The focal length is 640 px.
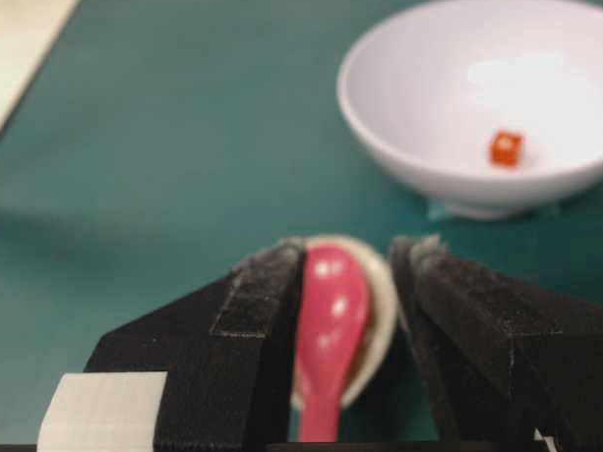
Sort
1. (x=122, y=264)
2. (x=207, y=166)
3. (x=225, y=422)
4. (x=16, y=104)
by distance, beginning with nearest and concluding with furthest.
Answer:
(x=225, y=422), (x=122, y=264), (x=207, y=166), (x=16, y=104)

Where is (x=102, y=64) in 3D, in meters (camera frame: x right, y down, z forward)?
(-0.155, -0.126, 0.499)

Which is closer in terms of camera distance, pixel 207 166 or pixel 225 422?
pixel 225 422

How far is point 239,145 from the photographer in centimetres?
40.6

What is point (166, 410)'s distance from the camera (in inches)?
2.93

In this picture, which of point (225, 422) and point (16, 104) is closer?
point (225, 422)

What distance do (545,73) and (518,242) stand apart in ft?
0.346

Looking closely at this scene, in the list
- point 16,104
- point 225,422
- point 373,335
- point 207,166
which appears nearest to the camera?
point 225,422

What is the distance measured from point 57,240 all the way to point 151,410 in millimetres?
316

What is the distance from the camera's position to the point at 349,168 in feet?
1.239

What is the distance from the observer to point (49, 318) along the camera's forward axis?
0.325m

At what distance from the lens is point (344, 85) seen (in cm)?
31.7

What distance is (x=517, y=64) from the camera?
0.366 m

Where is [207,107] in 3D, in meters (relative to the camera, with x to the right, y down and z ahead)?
(-0.065, -0.082, 0.440)

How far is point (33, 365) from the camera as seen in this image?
0.305 m

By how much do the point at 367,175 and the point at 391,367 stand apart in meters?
0.129

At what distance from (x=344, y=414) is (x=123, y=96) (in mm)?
299

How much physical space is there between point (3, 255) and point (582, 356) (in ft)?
1.136

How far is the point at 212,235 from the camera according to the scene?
0.353 m

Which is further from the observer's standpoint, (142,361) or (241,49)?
(241,49)

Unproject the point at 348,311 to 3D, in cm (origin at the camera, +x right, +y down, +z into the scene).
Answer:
(2.0, 3.7, 27.4)

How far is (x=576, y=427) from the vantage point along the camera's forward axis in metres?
0.071

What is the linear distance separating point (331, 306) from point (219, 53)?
0.915ft
